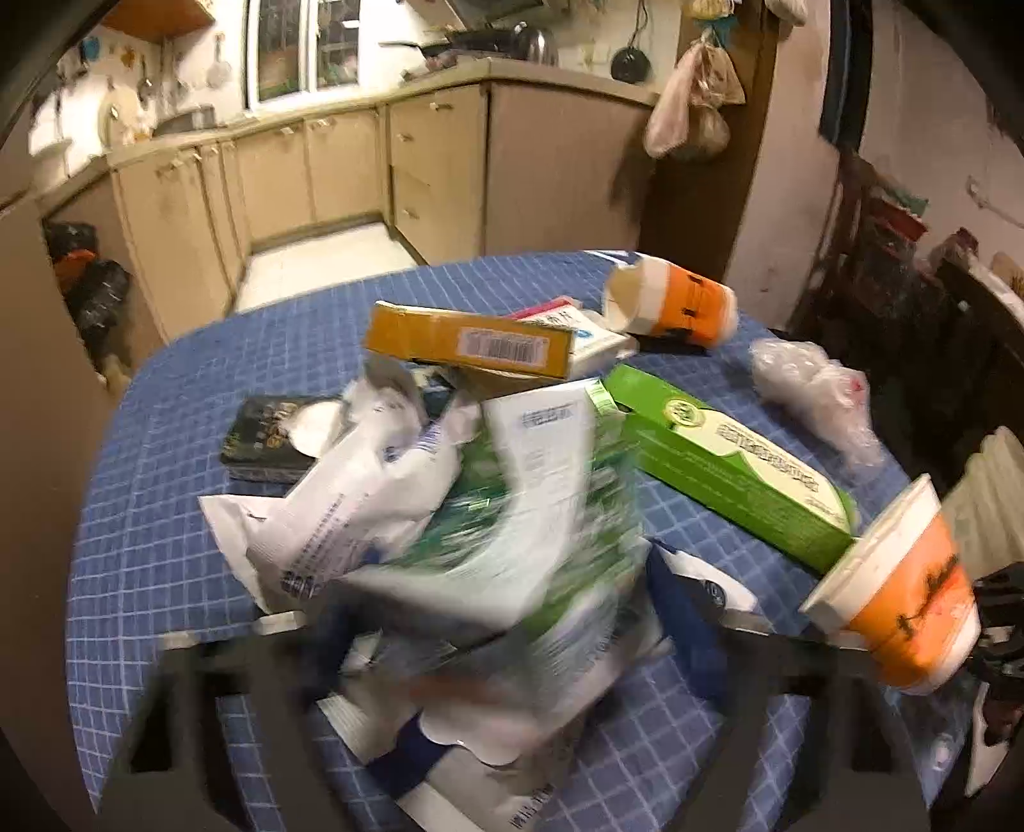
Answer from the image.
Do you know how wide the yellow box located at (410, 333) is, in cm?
2.2
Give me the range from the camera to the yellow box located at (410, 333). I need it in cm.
16.0
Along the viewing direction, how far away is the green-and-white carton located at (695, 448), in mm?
178
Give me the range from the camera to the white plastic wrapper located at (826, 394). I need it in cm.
19.0
